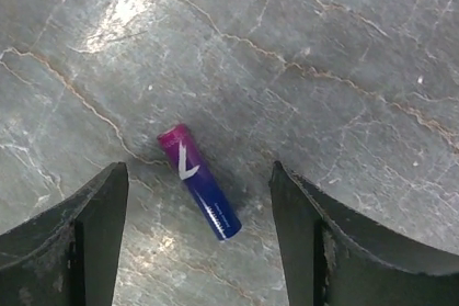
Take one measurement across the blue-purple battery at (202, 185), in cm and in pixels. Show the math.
Physical span ≈ 4.2 cm
Endpoints: (170, 129), (231, 235)
Span in the image = √((231 − 170)² + (235 − 129)²) = 122 px
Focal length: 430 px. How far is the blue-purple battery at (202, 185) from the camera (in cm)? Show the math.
Distance = focal length × physical span ÷ span in the image = 430 × 4.2 ÷ 122 = 14.8 cm
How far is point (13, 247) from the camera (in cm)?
7.9
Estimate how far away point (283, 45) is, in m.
0.14
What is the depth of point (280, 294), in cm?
16.1
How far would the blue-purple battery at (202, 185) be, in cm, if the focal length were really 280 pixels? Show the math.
Distance = focal length × physical span ÷ span in the image = 280 × 4.2 ÷ 122 = 9.6 cm
